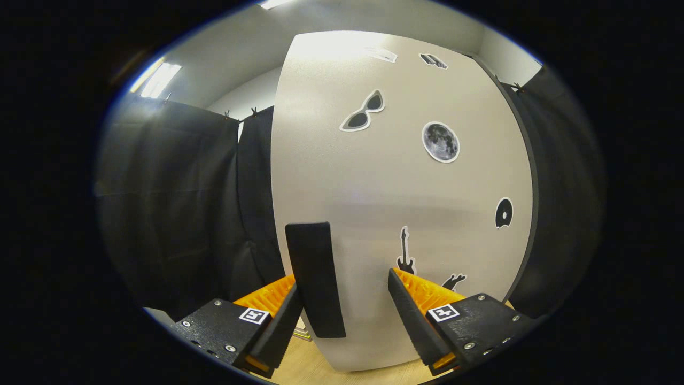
closer to viewer the surface at (266, 306) vs the surface at (234, 100)	The surface at (266, 306).
closer to viewer the surface at (263, 308) vs the surface at (449, 174)	The surface at (263, 308).
closer to viewer the surface at (234, 95) vs the surface at (321, 287)	The surface at (321, 287).
the surface at (464, 189) depth estimate	12.9 centimeters.
Euclidean distance the surface at (263, 308) to the surface at (266, 306)	0.3 centimeters.
